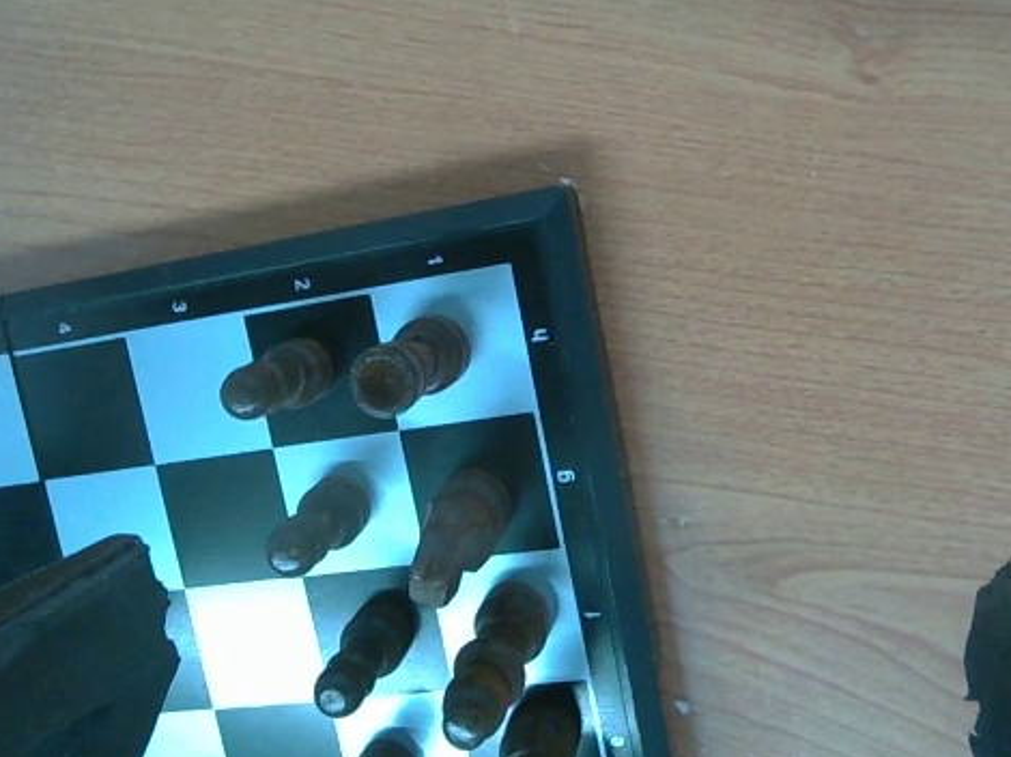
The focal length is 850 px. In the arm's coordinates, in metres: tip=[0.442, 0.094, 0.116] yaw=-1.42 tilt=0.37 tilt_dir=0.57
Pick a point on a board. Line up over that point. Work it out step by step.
Board: pixel (50, 420)
Going straight down, the gripper lands at: (645, 401)
Offset right in the picture ≈ -0.143 m
Offset up in the picture ≈ -0.008 m
Picture right, in the arm's axes = (cos(yaw), sin(yaw)) = (cos(-1.42), sin(-1.42)) = (0.150, -0.989)
Picture up, in the arm's axes = (-sin(yaw), cos(yaw)) = (0.989, 0.150)
Move = offset right × picture right + offset up × picture up = -0.143 × (0.150, -0.989) + (-0.008) × (0.989, 0.150) = (-0.029, 0.140) m
Goal = tip + move = (0.442, 0.094) + (-0.029, 0.140) = (0.413, 0.234) m
Length of the move = √((-0.029)² + 0.140²) = 0.143 m
Lined up before the move (within 0.02 m)? 0.143 ≥ 0.02, so no
